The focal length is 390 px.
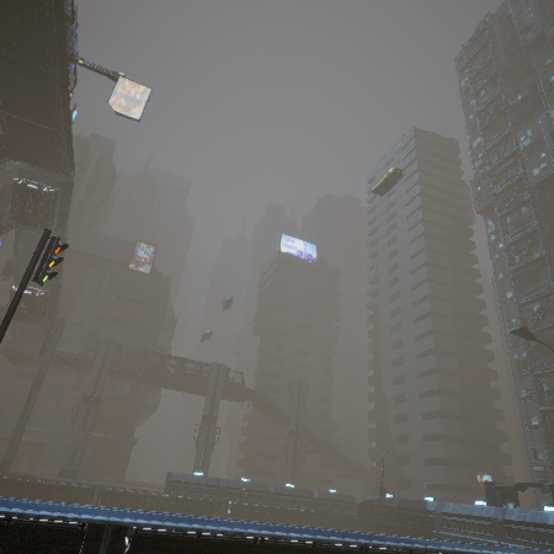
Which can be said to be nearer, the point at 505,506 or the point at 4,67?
the point at 4,67

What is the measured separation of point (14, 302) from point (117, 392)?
2111 inches

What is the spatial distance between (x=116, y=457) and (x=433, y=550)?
61.6 m

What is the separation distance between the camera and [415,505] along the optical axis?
3618 centimetres

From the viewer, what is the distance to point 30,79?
2910 cm

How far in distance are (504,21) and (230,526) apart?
80.8 meters

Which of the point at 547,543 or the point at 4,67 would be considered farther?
the point at 4,67

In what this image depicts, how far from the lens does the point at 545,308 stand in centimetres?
4289

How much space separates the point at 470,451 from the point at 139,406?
53461 millimetres

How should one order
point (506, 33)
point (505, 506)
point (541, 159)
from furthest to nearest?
point (506, 33), point (541, 159), point (505, 506)

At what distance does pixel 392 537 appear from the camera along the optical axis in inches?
675

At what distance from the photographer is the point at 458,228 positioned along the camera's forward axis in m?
73.0

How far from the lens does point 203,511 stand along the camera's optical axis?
1707 inches

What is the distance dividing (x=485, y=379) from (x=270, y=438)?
3857 cm

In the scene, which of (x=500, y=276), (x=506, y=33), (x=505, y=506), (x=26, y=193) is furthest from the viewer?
(x=506, y=33)

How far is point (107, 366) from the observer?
55130 millimetres

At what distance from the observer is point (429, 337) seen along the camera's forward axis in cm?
6021

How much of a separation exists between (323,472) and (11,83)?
74.1m

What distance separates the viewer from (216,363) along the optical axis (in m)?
61.3

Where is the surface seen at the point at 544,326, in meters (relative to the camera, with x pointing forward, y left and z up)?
(41.18, -27.73, -5.21)

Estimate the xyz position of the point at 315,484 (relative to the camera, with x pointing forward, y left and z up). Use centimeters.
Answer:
(7295, -715, -3858)

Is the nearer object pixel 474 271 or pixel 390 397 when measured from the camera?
pixel 390 397

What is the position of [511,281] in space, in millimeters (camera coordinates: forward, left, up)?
(49544, -29225, -589)
